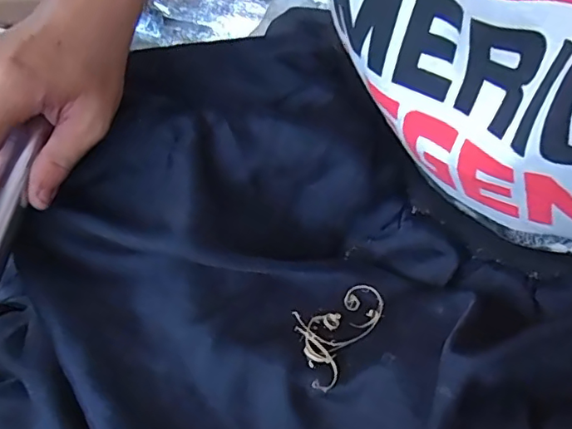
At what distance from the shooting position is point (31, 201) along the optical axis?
0.942 feet

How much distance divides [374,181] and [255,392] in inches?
5.87

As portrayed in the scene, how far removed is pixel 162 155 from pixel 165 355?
0.381ft

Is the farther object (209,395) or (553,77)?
(209,395)

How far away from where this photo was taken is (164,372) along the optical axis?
0.932 ft

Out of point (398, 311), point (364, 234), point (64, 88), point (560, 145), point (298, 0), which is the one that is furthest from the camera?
point (298, 0)

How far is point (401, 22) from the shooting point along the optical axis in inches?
10.41

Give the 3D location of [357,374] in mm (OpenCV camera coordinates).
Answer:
(38, 87, 286)

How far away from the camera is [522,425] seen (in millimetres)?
239

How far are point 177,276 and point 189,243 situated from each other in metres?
0.032

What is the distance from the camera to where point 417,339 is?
11.22 inches

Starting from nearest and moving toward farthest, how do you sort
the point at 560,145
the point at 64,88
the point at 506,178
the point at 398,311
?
the point at 560,145 → the point at 506,178 → the point at 64,88 → the point at 398,311

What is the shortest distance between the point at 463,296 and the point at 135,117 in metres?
0.220

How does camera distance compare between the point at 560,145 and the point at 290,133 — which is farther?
the point at 290,133

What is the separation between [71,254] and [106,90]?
0.095 meters

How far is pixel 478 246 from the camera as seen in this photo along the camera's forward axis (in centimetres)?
34.5

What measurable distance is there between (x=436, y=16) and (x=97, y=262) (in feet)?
0.717

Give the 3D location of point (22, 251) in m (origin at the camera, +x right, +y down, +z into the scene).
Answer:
(-0.145, 0.021, 0.284)

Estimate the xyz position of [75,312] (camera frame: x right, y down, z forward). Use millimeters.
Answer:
(-117, 54, 285)

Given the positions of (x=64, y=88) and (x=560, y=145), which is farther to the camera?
(x=64, y=88)

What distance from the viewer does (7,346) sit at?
284mm

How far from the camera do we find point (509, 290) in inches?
12.25

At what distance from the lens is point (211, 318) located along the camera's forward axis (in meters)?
0.301
